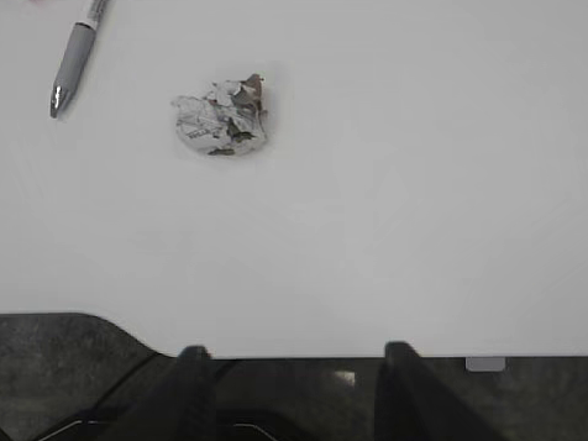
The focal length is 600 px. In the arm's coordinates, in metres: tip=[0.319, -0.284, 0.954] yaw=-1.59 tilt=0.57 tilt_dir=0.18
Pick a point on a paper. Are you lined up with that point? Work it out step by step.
Paper: pixel (219, 122)
Where the gripper would land: (330, 332)
Gap right in the image ≈ -0.054 m
Gap up in the image ≈ 0.105 m
Image right, in the arm's axes = (cos(yaw), sin(yaw)) = (cos(-1.59), sin(-1.59)) = (-0.019, -1.000)
Image up, in the arm's axes = (-sin(yaw), cos(yaw)) = (1.000, -0.019)
Move = gap right × image right + gap up × image up = -0.054 × (-0.019, -1.000) + 0.105 × (1.000, -0.019) = (0.106, 0.052) m
Goal = tip + move = (0.319, -0.284) + (0.106, 0.052) = (0.425, -0.232) m
Length of the move = √(0.106² + 0.052²) = 0.118 m
Lined up (within 0.02 m)? 0.118 ≥ 0.02, so no
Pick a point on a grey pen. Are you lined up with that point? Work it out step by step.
Grey pen: pixel (68, 75)
Where the gripper would land: (330, 332)
Gap right in the image ≈ -0.146 m
Gap up in the image ≈ 0.143 m
Image right, in the arm's axes = (cos(yaw), sin(yaw)) = (cos(-1.59), sin(-1.59)) = (-0.019, -1.000)
Image up, in the arm's axes = (-sin(yaw), cos(yaw)) = (1.000, -0.019)
Move = gap right × image right + gap up × image up = -0.146 × (-0.019, -1.000) + 0.143 × (1.000, -0.019) = (0.146, 0.143) m
Goal = tip + move = (0.319, -0.284) + (0.146, 0.143) = (0.465, -0.141) m
Length of the move = √(0.146² + 0.143²) = 0.204 m
Lined up (within 0.02 m)? 0.204 ≥ 0.02, so no
